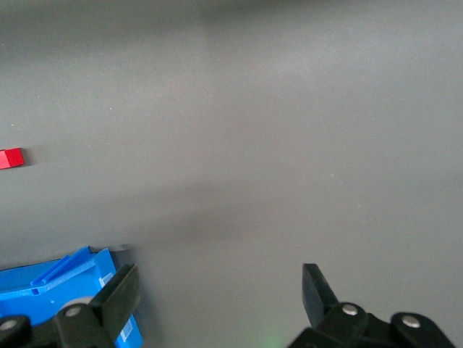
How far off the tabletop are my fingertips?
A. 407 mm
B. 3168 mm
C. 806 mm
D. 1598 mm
A. 407 mm

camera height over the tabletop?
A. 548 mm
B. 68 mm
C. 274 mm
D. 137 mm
A. 548 mm

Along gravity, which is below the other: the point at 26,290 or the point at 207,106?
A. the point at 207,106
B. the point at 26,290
A. the point at 207,106

